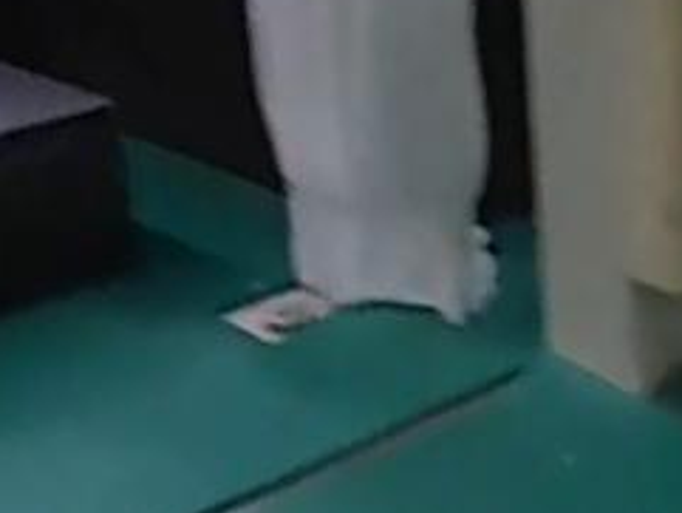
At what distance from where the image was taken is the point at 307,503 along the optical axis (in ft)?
1.54

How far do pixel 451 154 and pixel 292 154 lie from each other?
0.06 metres

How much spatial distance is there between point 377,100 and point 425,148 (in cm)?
2.8

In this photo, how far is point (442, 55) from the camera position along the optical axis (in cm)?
53.8

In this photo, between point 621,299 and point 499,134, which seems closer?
point 621,299

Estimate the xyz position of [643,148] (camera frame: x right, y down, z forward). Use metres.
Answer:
(0.084, -0.030, 0.452)

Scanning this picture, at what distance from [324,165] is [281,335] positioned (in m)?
0.06

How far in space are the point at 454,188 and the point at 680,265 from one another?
0.12 metres

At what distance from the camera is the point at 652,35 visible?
0.44 metres

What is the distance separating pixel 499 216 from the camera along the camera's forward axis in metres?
0.58

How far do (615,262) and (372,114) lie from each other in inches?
3.87

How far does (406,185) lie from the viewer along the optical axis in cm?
54.2

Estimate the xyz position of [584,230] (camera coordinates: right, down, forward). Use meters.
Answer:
(0.072, -0.007, 0.484)

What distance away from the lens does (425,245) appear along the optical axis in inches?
21.91

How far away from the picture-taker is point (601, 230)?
0.48m

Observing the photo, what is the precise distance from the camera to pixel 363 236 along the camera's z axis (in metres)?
0.55

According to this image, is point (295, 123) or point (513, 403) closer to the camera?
point (513, 403)

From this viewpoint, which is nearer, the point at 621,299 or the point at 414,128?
the point at 621,299

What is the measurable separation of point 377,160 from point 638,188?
0.341 ft

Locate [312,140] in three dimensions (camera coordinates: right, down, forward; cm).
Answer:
(-0.9, -3.8, 54.8)

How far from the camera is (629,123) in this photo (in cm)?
45.7
